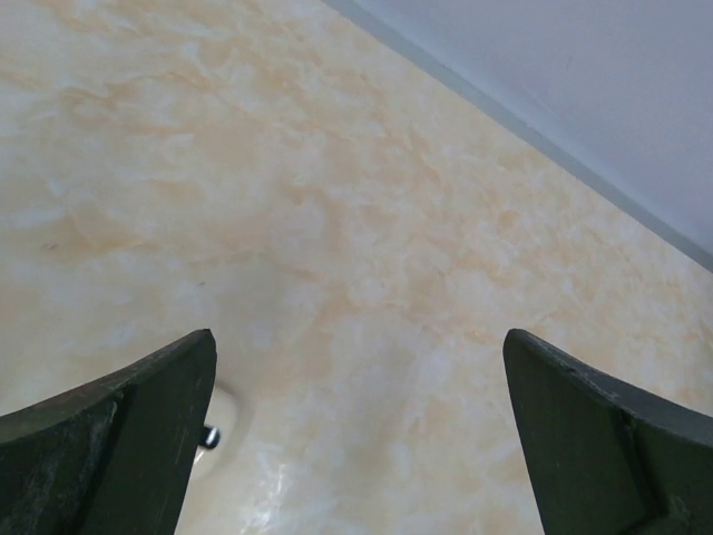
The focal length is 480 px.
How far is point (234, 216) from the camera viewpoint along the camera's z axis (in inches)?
12.82

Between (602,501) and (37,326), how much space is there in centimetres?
29.4

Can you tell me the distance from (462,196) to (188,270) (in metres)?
0.220

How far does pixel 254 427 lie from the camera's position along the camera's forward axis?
30.3 cm

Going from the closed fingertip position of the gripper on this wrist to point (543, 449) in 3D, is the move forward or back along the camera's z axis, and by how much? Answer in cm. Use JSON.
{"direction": "back", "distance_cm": 3.6}

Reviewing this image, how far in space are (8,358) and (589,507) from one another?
0.295 metres

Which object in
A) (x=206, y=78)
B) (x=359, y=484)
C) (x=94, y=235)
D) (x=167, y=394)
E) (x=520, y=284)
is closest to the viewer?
(x=167, y=394)

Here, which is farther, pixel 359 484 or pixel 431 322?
pixel 431 322

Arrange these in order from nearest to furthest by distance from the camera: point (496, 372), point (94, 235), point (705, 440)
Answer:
point (705, 440)
point (94, 235)
point (496, 372)

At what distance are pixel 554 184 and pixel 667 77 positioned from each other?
11.8cm

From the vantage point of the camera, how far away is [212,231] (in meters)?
0.319

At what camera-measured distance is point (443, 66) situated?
0.418m

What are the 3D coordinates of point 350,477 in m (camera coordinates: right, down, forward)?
(-0.004, 0.139, 0.317)

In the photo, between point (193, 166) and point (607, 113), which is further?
point (607, 113)

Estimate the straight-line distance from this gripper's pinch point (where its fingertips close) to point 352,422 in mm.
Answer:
195

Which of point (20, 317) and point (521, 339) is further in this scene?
point (20, 317)

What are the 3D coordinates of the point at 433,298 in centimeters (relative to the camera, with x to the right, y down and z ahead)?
(5.9, 2.3, 36.5)

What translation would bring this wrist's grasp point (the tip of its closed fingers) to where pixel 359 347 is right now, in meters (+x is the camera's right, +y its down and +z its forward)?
(0.001, 0.034, 0.188)

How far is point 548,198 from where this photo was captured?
1.401ft

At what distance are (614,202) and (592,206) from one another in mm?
36

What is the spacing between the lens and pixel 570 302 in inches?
16.22

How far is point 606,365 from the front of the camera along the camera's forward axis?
41.2 centimetres

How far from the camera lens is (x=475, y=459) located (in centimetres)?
35.1

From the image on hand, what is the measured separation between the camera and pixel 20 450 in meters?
0.066

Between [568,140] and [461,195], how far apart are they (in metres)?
0.138

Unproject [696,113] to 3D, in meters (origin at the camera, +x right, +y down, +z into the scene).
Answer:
(0.271, -0.123, 0.371)

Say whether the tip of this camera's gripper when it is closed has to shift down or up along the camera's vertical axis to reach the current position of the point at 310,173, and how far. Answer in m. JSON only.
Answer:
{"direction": "up", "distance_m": 0.090}
